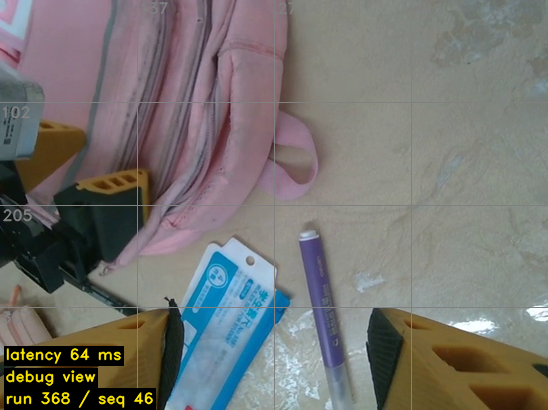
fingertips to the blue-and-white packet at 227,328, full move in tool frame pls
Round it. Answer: Left: 4 centimetres; down: 15 centimetres; forward: 14 centimetres
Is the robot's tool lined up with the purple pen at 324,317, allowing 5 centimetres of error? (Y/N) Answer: N
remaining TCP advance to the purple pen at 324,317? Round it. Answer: 11 centimetres
